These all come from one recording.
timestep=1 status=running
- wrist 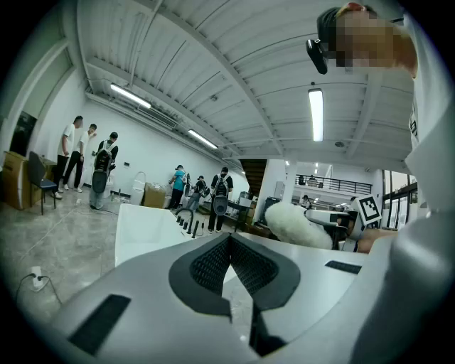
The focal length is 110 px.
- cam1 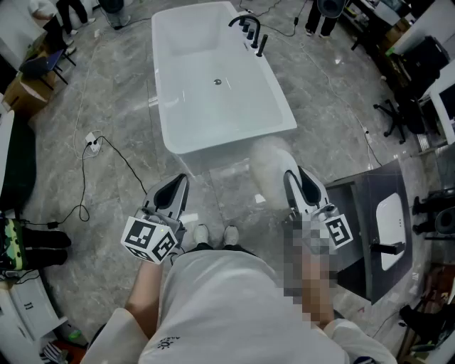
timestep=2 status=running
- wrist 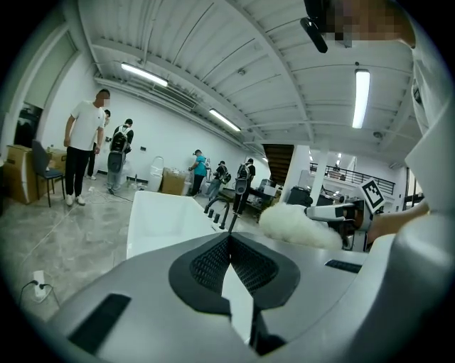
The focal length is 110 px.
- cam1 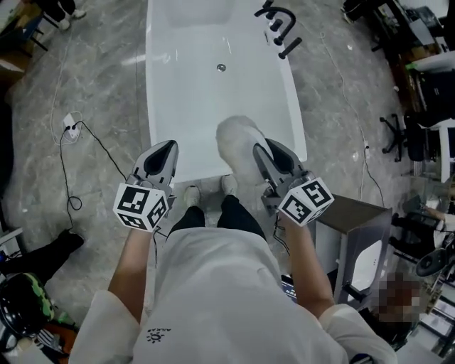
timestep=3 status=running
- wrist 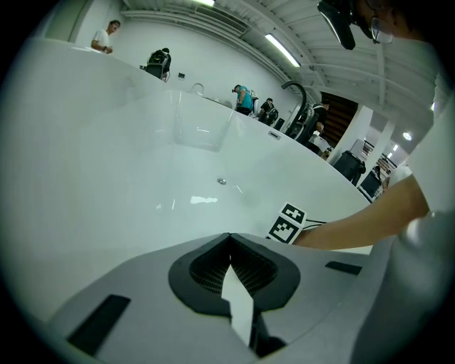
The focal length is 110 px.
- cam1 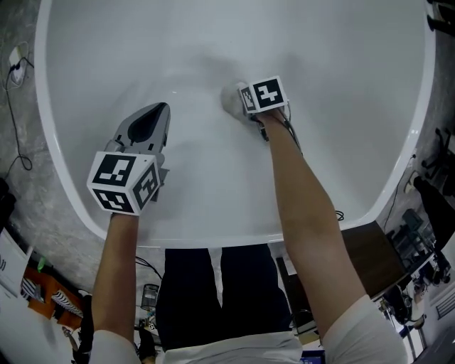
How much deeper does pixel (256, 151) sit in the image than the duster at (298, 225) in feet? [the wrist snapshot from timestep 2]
Pixel (256, 151) sits 16.1 feet further back.
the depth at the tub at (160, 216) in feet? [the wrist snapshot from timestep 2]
Its depth is about 3.7 feet.
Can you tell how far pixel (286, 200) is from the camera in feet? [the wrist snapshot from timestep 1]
9.6 feet.
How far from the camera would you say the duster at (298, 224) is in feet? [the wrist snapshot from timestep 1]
0.6 feet.
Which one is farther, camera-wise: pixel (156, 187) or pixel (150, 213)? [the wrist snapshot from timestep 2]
Pixel (156, 187) is further away.
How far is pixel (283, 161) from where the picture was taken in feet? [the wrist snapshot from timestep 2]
13.8 feet, roughly.
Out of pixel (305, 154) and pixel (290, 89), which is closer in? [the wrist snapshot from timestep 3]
Pixel (305, 154) is in front.
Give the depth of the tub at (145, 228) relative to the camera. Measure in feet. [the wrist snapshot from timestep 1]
Close to 4.1 feet.
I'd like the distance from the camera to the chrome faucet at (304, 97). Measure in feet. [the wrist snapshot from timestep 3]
Depth: 1.4 feet.
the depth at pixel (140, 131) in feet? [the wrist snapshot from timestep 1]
It's about 9.1 feet away.
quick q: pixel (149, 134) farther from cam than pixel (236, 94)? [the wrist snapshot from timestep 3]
No
